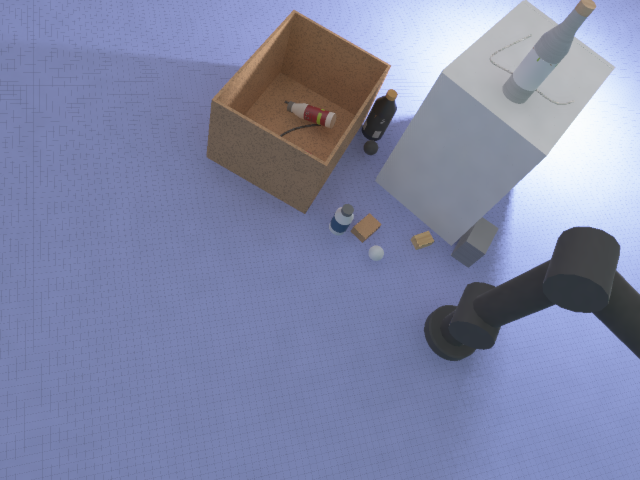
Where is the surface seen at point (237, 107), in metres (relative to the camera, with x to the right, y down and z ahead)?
(-0.215, -0.346, 1.330)

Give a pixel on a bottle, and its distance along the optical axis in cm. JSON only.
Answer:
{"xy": [380, 116], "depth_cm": 141.7}

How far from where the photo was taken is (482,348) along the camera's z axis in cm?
113.8

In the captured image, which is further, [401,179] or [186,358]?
[401,179]

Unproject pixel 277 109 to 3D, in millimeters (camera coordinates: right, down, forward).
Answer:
(-122, -376, 1468)

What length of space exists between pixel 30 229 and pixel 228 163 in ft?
1.571

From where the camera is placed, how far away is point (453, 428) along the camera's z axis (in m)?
1.172

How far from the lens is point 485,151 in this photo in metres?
1.135

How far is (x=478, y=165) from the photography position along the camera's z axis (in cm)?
117.2

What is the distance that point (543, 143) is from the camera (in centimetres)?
105.9

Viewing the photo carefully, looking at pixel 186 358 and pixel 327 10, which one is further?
pixel 327 10

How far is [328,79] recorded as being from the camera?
1473mm

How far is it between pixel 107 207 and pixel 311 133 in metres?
0.587

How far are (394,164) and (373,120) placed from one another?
173 millimetres

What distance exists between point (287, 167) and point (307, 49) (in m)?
0.419

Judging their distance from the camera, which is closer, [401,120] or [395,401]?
[395,401]

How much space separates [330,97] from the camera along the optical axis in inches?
59.92

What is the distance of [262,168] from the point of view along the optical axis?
1263 mm
